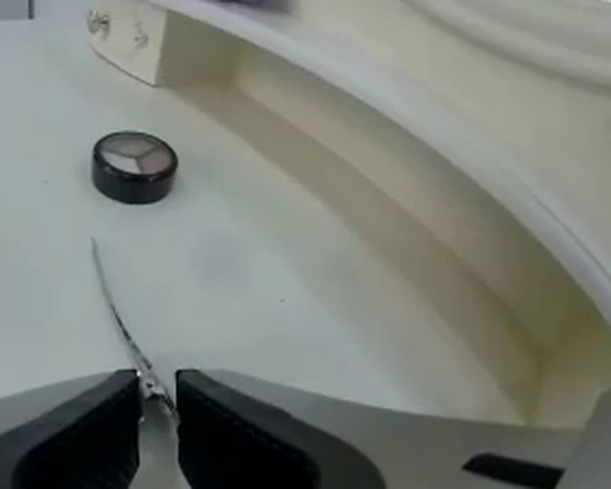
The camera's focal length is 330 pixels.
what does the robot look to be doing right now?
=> It seems to be handling a thin, curved silvery tool held between the gripper's fingers over a white surface.
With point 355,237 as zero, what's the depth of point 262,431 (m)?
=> -0.153 m
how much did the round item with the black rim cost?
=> Can't tell, the photo doesn't show what it cost.
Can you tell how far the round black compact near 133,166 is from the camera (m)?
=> 0.150 m
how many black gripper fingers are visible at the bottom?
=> two
